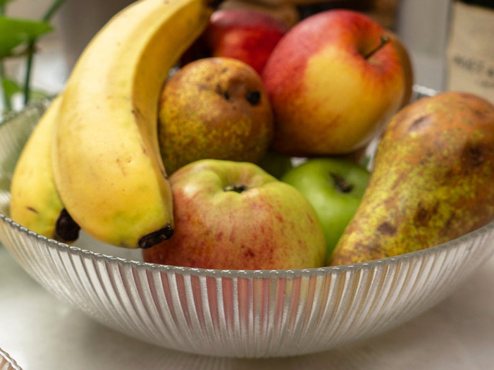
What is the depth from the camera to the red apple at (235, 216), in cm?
31.8
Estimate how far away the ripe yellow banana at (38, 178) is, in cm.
35.8
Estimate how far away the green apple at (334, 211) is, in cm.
39.5
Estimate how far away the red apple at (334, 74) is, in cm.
41.5
